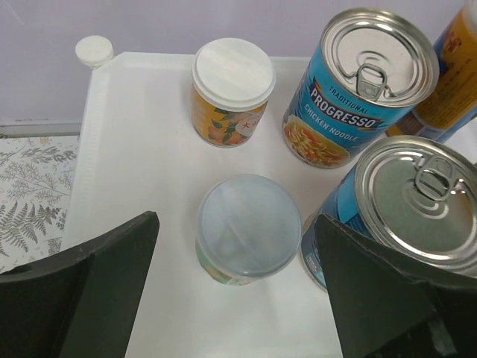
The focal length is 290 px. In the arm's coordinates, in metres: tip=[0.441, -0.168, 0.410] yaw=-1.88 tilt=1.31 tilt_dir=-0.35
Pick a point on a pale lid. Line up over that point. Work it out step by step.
Pale lid: at (248, 227)
Spot straight below the gripper: (226, 235)
Error right in the image ≈ 0.013 m
Error up in the image ≈ 0.005 m
Image right, in the arm's axes = (cos(yaw), sin(yaw)) = (cos(-1.88), sin(-1.88)) = (-0.304, -0.953)
Image up, in the arm's axes = (-sin(yaw), cos(yaw)) = (0.953, -0.304)
Move = error right · image right + error up · image up = 0.013 · (-0.304, -0.953) + 0.005 · (0.953, -0.304) = (0.001, -0.014) m
Target = tip + move = (0.441, -0.168) + (0.001, -0.014) = (0.442, -0.182) m
Distance to move = √(0.001² + (-0.014)²) = 0.014 m
Already lined up (within 0.02 m)? 0.014 < 0.02, so yes
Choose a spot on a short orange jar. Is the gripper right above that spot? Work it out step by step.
Short orange jar: at (232, 92)
Spot straight below the gripper: (226, 235)
Error right in the image ≈ 0.003 m
Error up in the image ≈ 0.107 m
Image right, in the arm's axes = (cos(yaw), sin(yaw)) = (cos(-1.88), sin(-1.88)) = (-0.304, -0.953)
Image up, in the arm's axes = (-sin(yaw), cos(yaw)) = (0.953, -0.304)
Move = error right · image right + error up · image up = 0.003 · (-0.304, -0.953) + 0.107 · (0.953, -0.304) = (0.101, -0.035) m
Target = tip + move = (0.441, -0.168) + (0.101, -0.035) = (0.542, -0.203) m
Distance to move = √(0.101² + (-0.035)²) = 0.107 m
Lined up (within 0.02 m)? 0.107 ≥ 0.02, so no
